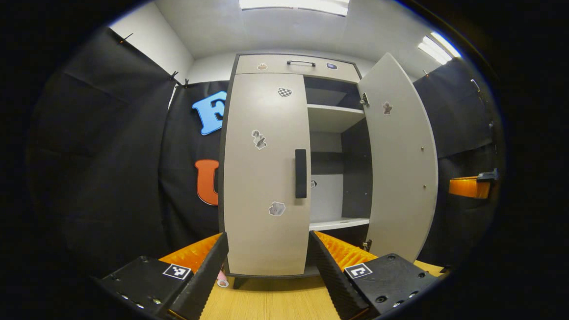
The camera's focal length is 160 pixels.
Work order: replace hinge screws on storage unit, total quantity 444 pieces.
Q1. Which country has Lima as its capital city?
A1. Lima is the capital city of Peru.

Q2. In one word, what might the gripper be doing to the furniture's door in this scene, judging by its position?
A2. Opening

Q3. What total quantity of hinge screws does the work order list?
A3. The work order lists 444 pieces.

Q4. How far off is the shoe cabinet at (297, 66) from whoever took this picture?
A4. 507 mm

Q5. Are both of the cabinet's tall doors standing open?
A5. No, only one is.

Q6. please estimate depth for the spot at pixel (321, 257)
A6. 101 mm

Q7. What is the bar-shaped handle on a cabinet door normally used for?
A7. It is used for pulling the door open or pushing it shut.

